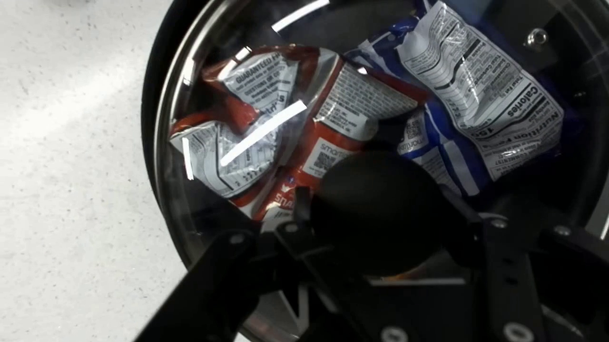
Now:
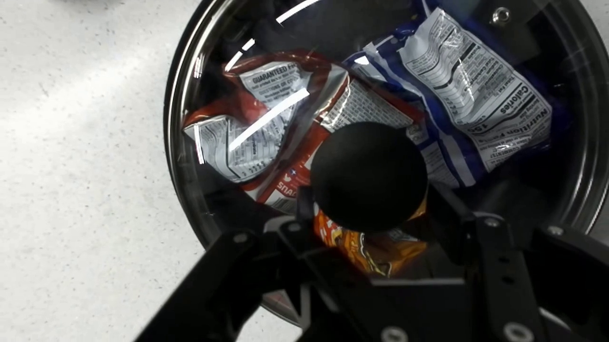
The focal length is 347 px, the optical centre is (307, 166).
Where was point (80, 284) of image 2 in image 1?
[62, 292]
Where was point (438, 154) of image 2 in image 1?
[439, 160]
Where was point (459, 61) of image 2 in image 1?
[463, 59]
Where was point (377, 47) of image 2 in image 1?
[373, 45]
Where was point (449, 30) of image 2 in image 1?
[451, 25]
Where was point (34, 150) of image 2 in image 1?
[14, 151]
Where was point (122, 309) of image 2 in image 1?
[106, 318]
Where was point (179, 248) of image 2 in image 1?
[165, 255]
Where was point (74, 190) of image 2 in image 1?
[55, 193]
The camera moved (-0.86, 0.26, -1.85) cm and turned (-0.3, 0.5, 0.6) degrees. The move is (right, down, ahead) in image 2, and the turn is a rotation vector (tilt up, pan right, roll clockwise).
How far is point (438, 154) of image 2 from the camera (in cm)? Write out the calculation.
Same point in image 1: (439, 160)
Lens distortion: small
With the camera's turn undone = (439, 160) rotated by (0.3, -0.5, -0.6) degrees = (435, 157)
Disparity in x = 435 - 438 = -3 px, too small to triangulate
Depth ≈ 25.0 cm
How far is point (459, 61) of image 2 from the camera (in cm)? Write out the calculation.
Same point in image 1: (463, 59)
Lens distortion: small
With the camera's turn undone = (463, 59) rotated by (0.3, -0.5, -0.6) degrees = (458, 56)
Disparity in y = 56 - 61 = -5 px, too small to triangulate
Depth ≈ 22.1 cm
